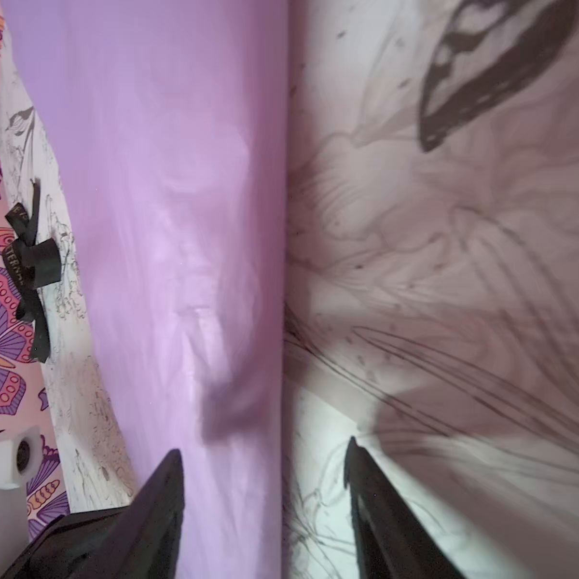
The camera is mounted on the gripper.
Project the fingertip-to-black ribbon vector onto the approach axis: how long is it? Use inches.
10.7 inches
Could you work out how far sideways the hand must move to line up with the black ribbon? Use inches.
left by 9.6 inches
